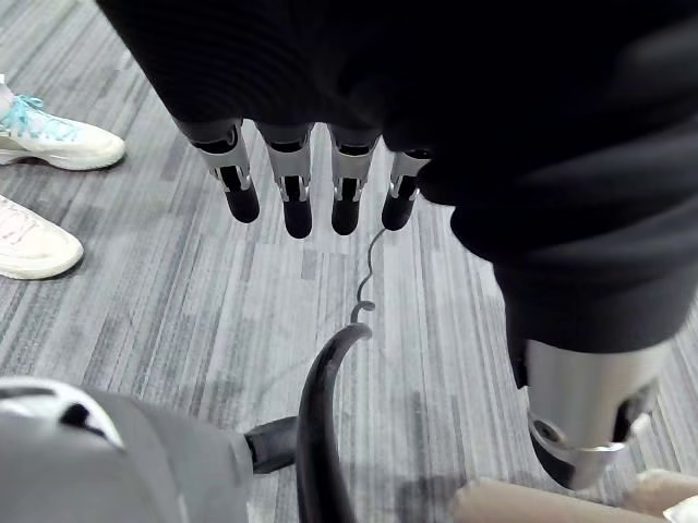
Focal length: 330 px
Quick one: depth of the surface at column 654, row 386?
0.114 metres.
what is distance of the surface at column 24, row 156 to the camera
0.706 metres.
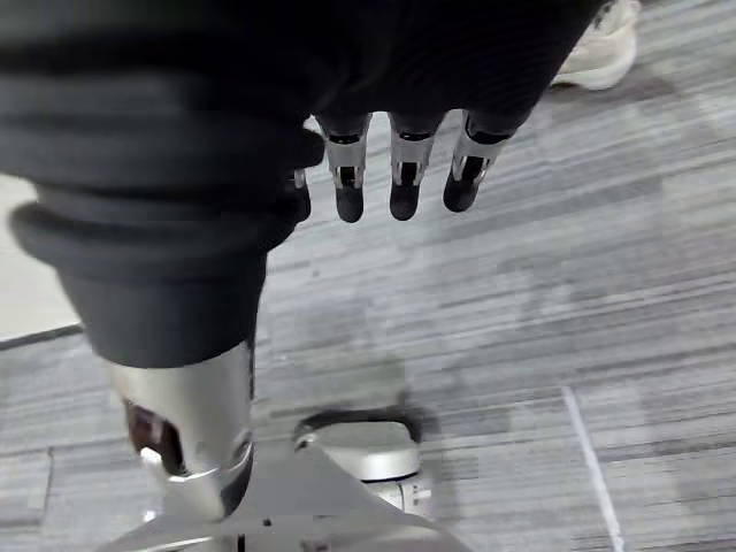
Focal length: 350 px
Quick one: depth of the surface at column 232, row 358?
0.069 metres.
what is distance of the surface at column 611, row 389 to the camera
0.449 metres.
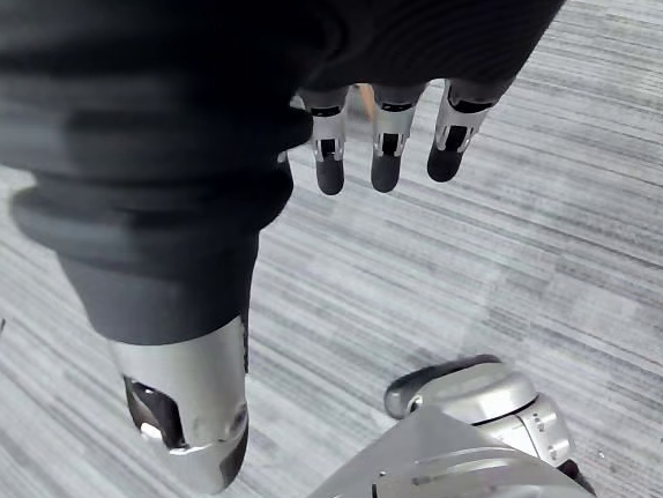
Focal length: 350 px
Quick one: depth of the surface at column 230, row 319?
0.072 metres.
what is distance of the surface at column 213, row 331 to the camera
0.068 metres.
